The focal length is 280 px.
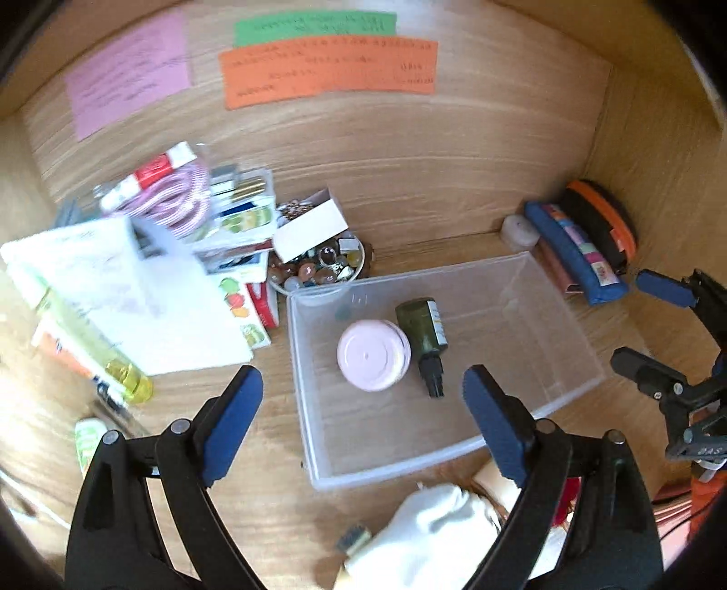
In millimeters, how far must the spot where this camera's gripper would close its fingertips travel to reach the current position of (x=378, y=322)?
101

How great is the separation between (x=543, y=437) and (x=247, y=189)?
26.1 cm

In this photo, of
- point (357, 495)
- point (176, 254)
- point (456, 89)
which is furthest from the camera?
point (456, 89)

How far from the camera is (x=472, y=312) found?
0.31m

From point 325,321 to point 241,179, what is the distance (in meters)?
0.16

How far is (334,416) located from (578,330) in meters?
0.24

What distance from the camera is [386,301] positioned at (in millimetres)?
266

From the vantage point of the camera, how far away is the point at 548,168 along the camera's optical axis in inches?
13.13

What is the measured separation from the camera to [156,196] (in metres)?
0.17

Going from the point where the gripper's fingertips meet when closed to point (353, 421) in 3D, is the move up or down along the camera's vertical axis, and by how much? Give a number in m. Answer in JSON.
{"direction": "down", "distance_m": 0.081}

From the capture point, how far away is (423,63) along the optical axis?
0.666 feet

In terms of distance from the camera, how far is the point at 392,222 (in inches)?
13.94

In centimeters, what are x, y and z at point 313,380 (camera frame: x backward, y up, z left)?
(-25.5, -8.2, 4.8)

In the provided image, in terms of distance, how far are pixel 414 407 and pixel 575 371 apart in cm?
16.7

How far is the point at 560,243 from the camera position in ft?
1.06

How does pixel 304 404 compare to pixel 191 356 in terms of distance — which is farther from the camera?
pixel 191 356

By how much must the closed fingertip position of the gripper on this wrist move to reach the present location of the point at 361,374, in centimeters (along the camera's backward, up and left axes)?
(-9.9, -3.3, 0.2)

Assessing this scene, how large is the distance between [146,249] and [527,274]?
0.35 m

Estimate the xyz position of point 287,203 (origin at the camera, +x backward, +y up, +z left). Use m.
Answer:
(-0.280, 0.098, 0.081)

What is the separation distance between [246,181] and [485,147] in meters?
0.28

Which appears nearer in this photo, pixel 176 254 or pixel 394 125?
pixel 176 254

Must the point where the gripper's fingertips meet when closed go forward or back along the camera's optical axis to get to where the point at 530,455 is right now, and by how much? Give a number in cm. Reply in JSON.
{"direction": "back", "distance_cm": 7.2}

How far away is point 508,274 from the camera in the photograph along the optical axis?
288 mm

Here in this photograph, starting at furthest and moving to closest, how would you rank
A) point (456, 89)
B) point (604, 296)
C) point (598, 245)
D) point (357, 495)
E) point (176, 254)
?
point (598, 245), point (604, 296), point (456, 89), point (357, 495), point (176, 254)

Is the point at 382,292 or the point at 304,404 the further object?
the point at 382,292

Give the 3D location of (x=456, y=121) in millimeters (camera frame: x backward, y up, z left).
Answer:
(-263, 198, -107)

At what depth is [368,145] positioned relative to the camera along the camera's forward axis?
0.27 m
